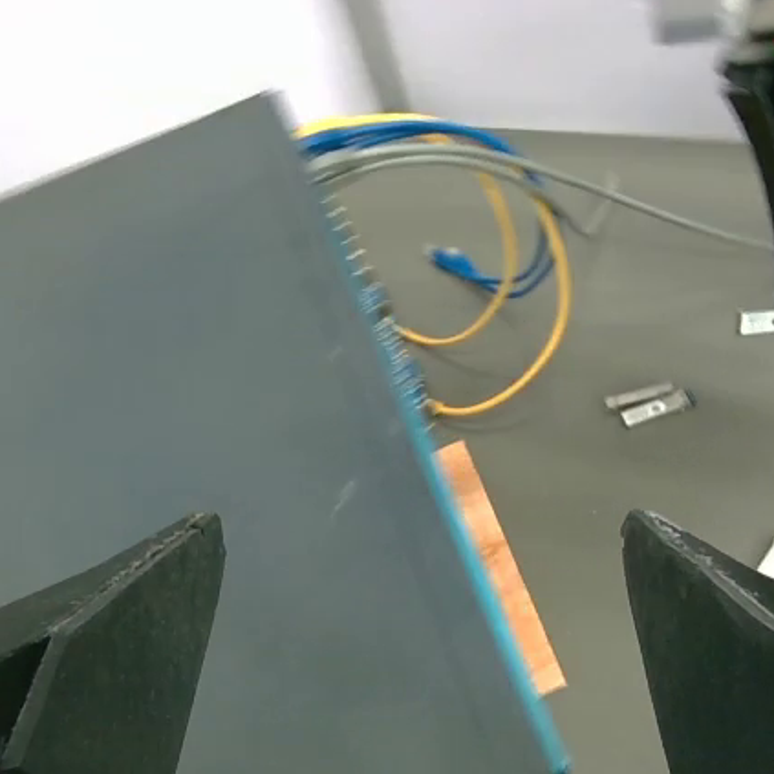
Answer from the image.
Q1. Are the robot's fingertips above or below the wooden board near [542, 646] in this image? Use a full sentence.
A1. The robot's fingertips appear above the wooden board near [542, 646] in the image.

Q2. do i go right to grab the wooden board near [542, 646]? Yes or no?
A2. yes

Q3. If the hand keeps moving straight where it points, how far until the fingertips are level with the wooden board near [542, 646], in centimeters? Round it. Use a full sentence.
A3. The fingertips would draw even with the wooden board near [542, 646] after a forward move of 14 cm.

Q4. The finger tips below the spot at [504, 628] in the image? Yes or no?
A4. No.

